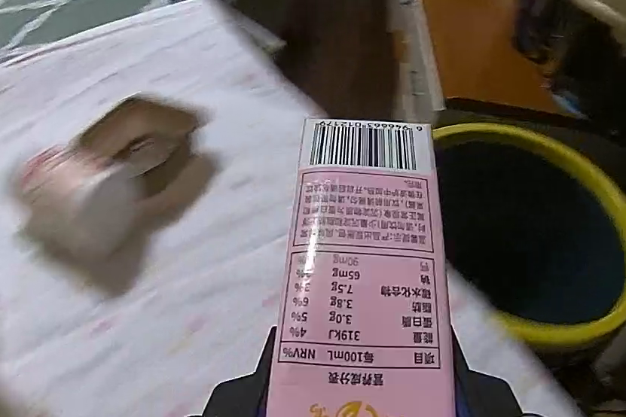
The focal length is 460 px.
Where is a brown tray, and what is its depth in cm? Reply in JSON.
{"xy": [148, 141], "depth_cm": 26.2}
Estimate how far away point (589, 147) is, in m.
0.73
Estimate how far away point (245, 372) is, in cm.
19.9
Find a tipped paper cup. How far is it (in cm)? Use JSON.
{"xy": [80, 193], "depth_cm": 20.5}
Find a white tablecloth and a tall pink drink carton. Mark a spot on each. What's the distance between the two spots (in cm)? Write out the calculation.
White tablecloth: at (178, 336), depth ≈ 20.7 cm
Tall pink drink carton: at (367, 261), depth ≈ 10.1 cm
Difference in the image plane ≈ 9.7 cm
Depth difference = 20.7 − 10.1 = 10.6 cm
Distance = √(difference in the image plane² + depth difference²) = √(9.7² + 10.6²) = 14.4 cm
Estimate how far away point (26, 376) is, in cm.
17.8
